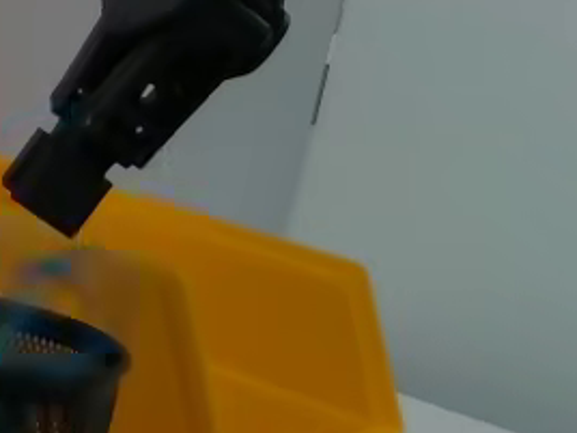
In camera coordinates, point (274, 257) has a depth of 55 centimeters.
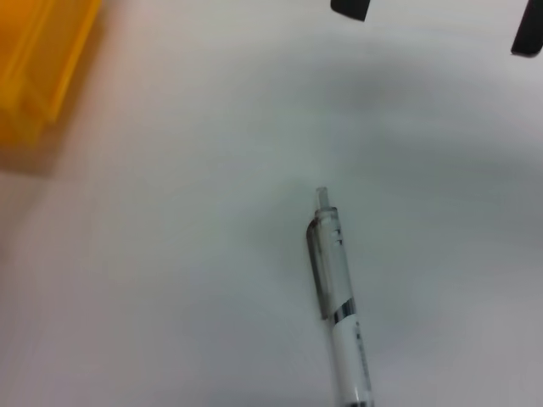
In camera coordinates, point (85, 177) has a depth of 25 centimeters.
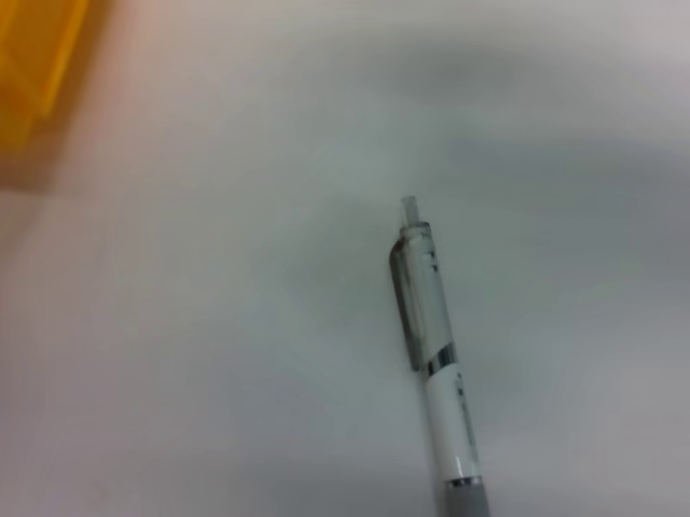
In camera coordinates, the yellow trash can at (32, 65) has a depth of 21 centimeters.
